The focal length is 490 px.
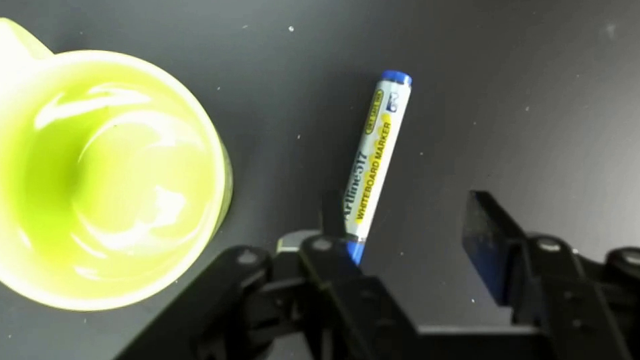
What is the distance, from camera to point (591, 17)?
0.966 feet

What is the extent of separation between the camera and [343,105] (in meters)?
0.274

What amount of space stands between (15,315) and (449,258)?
23.1cm

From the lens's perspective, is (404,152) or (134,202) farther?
(404,152)

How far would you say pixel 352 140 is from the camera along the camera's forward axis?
27.5 cm

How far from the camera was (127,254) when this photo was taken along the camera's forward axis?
241 millimetres

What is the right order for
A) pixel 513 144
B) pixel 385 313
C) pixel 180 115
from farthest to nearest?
pixel 513 144 > pixel 180 115 > pixel 385 313

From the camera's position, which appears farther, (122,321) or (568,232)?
(568,232)

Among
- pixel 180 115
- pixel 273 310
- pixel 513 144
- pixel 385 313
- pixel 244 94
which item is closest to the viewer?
pixel 385 313

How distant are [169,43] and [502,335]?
227 millimetres

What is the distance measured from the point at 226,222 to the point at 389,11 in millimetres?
150

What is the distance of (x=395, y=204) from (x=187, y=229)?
113mm

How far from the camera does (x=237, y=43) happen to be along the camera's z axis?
0.875 ft

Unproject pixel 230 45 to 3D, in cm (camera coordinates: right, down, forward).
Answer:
(-4.9, -7.3, 26.6)

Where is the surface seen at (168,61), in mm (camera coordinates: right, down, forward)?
(-81, -64, 262)

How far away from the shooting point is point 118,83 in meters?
0.190

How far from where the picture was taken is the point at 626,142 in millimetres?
297

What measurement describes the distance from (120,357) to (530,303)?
0.087 m

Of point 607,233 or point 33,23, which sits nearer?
point 33,23

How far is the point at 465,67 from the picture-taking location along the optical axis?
28.4 cm

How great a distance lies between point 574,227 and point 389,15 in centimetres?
16.5

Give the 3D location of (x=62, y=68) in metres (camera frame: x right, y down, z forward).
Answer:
(-0.085, -0.037, 0.161)

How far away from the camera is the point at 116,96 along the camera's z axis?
0.699 feet
